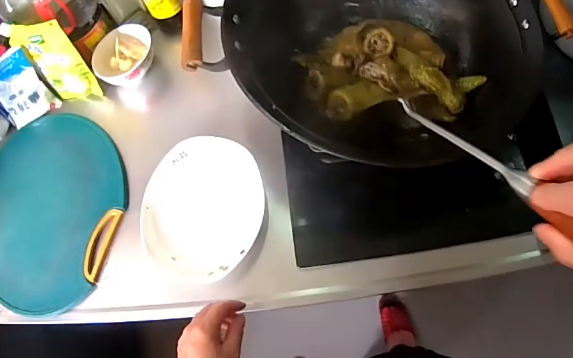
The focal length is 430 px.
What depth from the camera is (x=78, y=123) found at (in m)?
0.716

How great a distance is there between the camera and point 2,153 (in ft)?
2.327

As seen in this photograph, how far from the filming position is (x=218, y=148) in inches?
24.51

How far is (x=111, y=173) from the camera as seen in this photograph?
65.9 cm

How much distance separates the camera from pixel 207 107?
72.0 centimetres

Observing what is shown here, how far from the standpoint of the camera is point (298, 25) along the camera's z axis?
0.568 metres

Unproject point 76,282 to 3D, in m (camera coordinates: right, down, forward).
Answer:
(-0.337, 0.162, 0.611)

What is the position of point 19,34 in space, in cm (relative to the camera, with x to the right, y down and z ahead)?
(-44.3, -24.3, 58.0)

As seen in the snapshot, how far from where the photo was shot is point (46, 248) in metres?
0.627

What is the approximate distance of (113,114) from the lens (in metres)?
0.719

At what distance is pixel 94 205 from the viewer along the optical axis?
2.104 feet
